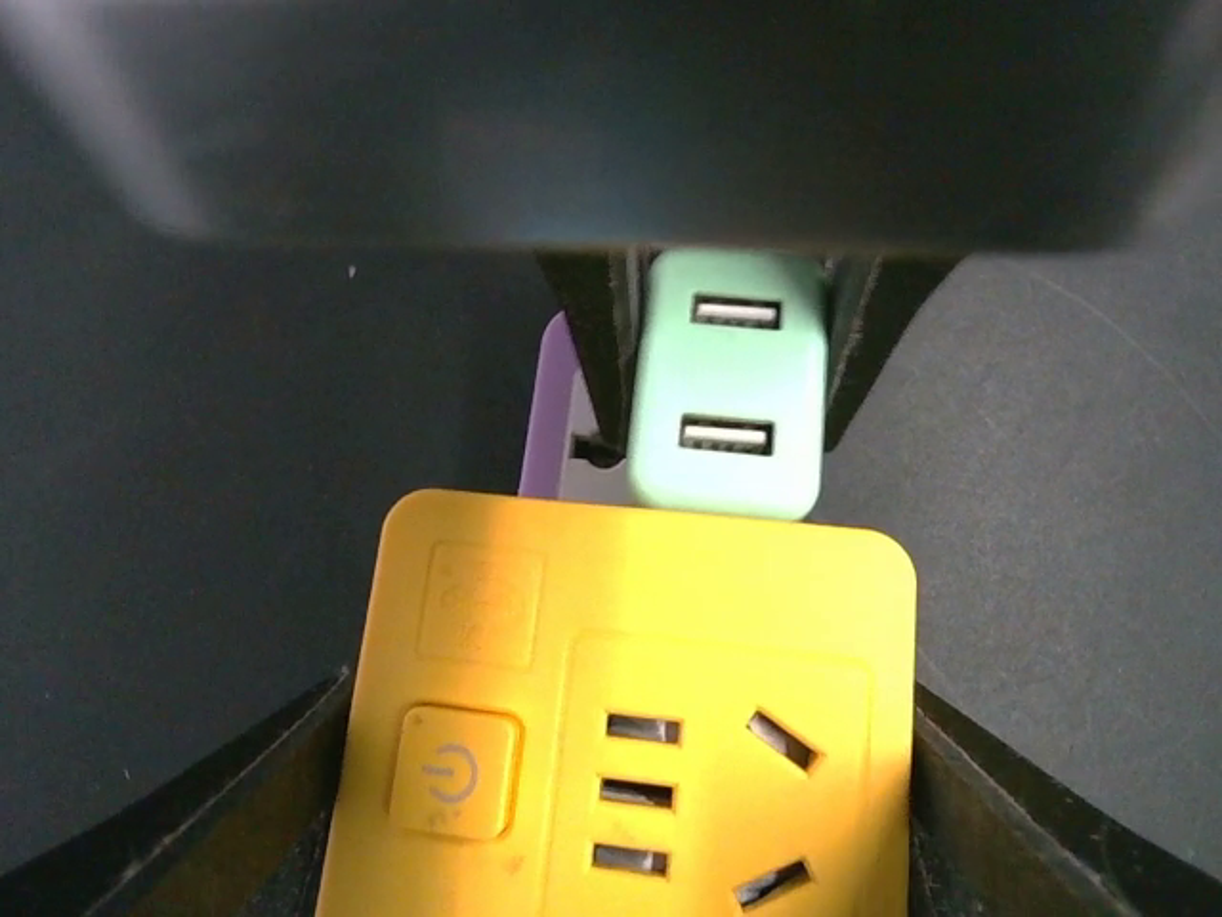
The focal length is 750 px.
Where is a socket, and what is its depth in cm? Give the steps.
Location: (631, 707)
Edge pixels: (352, 702), (911, 718)
Apparent span = sqrt((911 - 352)**2 + (718 - 702)**2) = 559 px
Real span ~ 5.8 cm
Depth = focal length * real span / apparent span = 750 * 5.8 / 559 = 7.8 cm
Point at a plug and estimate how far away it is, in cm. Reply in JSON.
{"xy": [728, 392], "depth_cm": 10.0}
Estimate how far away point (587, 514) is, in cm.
8.2
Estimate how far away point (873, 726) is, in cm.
7.5
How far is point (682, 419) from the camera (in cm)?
10.1
